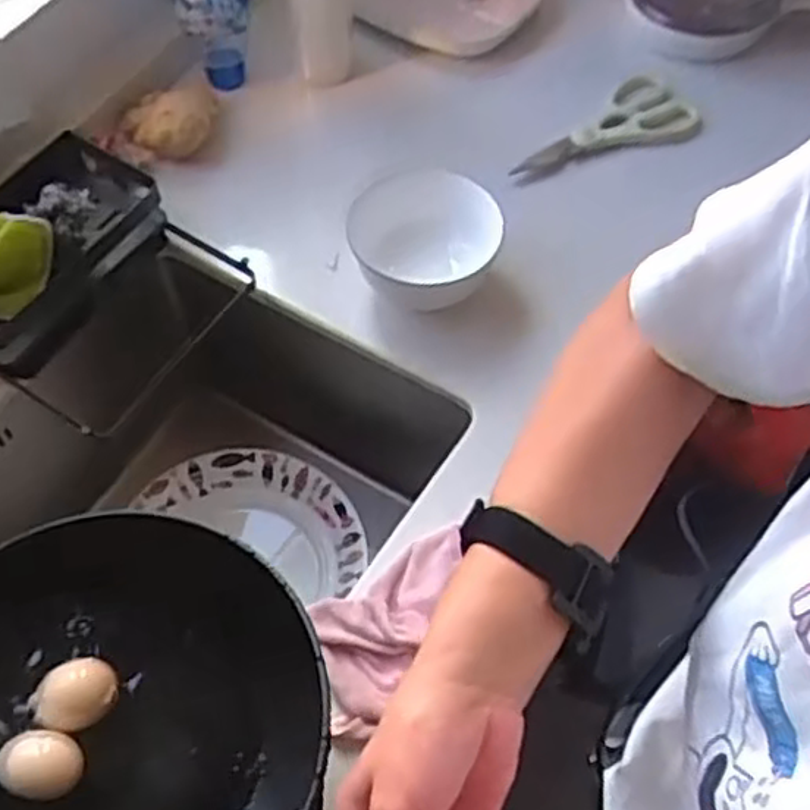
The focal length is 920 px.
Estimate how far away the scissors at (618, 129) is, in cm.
86.2
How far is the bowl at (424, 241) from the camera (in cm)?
77.3
